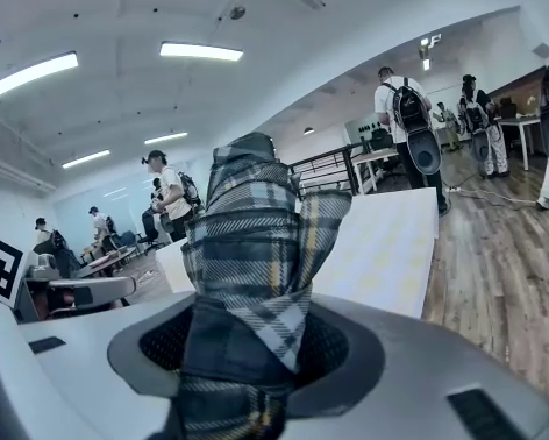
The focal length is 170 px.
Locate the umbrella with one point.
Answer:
(252,252)

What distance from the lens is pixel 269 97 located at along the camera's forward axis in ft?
12.22

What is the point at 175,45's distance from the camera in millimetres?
1442

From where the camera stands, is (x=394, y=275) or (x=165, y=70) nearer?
(x=394, y=275)

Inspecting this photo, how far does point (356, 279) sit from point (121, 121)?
636.2cm

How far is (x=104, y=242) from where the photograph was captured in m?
3.44

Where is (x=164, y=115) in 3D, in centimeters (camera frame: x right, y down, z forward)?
(-348.1, -339.5, 439.9)

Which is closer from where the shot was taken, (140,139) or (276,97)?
(276,97)

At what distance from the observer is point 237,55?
216.7cm

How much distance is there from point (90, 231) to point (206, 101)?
568.7 centimetres

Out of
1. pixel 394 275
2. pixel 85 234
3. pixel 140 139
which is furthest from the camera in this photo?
pixel 140 139

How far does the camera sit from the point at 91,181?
3.64 metres

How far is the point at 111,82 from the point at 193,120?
11.588ft

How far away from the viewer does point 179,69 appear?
9.186 feet

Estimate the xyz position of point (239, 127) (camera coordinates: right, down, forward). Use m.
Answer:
(-1.020, -2.835, 4.857)

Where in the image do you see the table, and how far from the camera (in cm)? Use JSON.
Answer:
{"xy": [386, 246], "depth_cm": 43.2}

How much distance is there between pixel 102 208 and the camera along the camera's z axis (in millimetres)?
3955

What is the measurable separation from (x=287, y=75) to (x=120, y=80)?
148.28 inches

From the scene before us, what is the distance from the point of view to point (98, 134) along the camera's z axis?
3323mm
